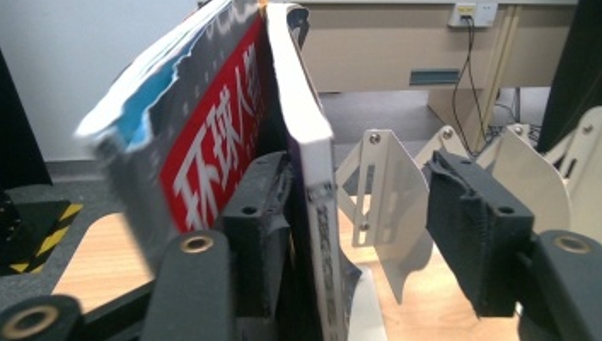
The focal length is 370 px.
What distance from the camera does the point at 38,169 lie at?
1552 millimetres

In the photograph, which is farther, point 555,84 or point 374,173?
point 555,84

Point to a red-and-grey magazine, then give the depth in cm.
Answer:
(215, 127), 11.8 cm

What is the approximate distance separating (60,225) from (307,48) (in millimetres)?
1126

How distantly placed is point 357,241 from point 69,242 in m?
1.284

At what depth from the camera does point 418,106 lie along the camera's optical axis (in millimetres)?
2115

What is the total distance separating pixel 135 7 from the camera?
127.7 cm

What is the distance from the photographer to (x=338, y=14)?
1350mm

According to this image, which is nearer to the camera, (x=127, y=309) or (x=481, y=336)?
(x=127, y=309)

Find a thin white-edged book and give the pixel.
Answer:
(314,167)

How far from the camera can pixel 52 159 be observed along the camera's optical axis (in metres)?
1.604

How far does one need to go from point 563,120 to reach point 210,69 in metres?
1.602

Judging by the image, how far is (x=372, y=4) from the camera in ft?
4.384

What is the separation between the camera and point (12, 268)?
1.230 metres

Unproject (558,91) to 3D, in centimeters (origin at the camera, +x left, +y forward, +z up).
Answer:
(-96.2, 131.4, 29.6)

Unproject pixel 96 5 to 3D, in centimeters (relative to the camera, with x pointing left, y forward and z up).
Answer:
(68.9, 126.6, 55.7)

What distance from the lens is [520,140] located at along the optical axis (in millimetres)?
302

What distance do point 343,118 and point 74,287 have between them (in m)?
1.730

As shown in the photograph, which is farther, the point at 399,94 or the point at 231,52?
the point at 399,94
